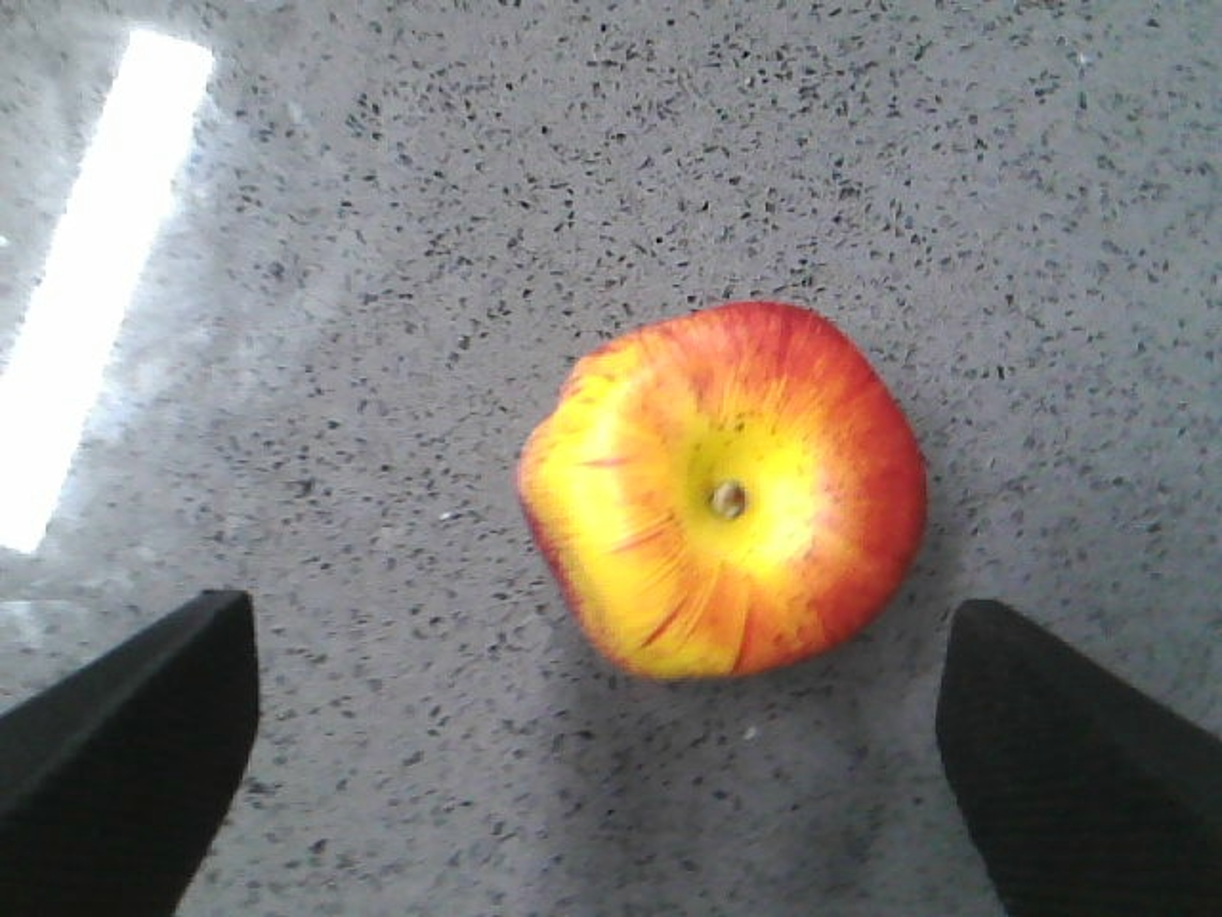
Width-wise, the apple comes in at 6.5 centimeters.
